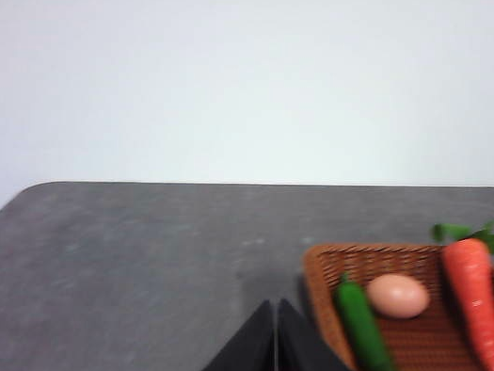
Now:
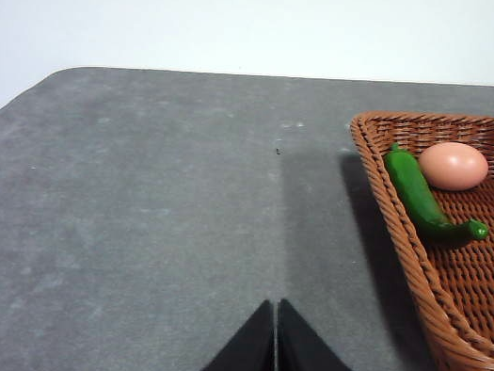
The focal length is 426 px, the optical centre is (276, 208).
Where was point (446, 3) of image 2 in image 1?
[387, 120]
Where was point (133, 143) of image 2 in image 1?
[100, 274]
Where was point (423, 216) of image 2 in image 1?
[372, 358]
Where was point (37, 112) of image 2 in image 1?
[5, 240]
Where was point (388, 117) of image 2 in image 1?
[337, 249]
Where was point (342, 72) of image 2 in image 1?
[300, 179]
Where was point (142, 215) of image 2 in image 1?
[108, 363]
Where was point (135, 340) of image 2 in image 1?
out of view
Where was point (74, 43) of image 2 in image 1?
[44, 161]
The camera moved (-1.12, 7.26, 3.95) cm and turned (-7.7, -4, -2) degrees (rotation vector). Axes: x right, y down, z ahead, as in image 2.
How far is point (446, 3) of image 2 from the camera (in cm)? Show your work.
Same point in image 1: (387, 120)
Lens distortion: small
Without the rotation = (387, 120) rotated by (7.7, 4, 2) degrees = (429, 60)
Parallax in y = 60 - 3 = 57 px
Pixels from centre = 60 - 208 = -148 px
Depth = (focal length × move down - pixels from centre × move ahead) / parallax = (426 × 7.26 - (-148) × 3.95) / 57 = (3092.76 - (-584.6)) / 57 = 3677.36 / 57 = 64.5 cm
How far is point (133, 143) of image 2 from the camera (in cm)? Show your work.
Same point in image 1: (100, 274)
Lens distortion: small
Without the rotation = (100, 274) rotated by (7.7, 4, 2) degrees = (134, 210)
Parallax in y = 210 - 143 = 67 px
Pixels from centre = 210 - 208 = 2 px
Depth = (focal length × move down - pixels from centre × move ahead) / parallax = (426 × 7.26 - 2 × 3.95) / 67 = (3092.76 - 7.9) / 67 = 3084.86 / 67 = 46.0 cm
